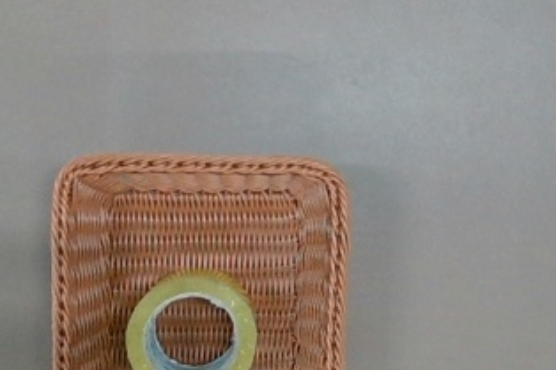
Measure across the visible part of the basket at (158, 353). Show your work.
True size ≈ 24.1 cm
Opposite edges: (55, 353), (342, 353)
Apparent size = 342 − 55 = 287 px
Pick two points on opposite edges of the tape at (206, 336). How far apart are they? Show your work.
True size ≈ 11.0 cm
Opposite edges: (126, 336), (255, 336)
Apparent size = 255 − 126 = 129 px
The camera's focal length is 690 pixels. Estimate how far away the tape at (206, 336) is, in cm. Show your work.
Distance from the camera = focal length × true size ÷ apparent size = 690 × 11.0 ÷ 129 = 58.8 cm
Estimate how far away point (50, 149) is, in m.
0.614
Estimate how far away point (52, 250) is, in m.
0.565
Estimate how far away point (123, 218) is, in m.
0.618
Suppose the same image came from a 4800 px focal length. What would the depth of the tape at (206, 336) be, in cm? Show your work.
Distance from the camera = focal length × true size ÷ apparent size = 4800 × 11.0 ÷ 129 = 409.3 cm
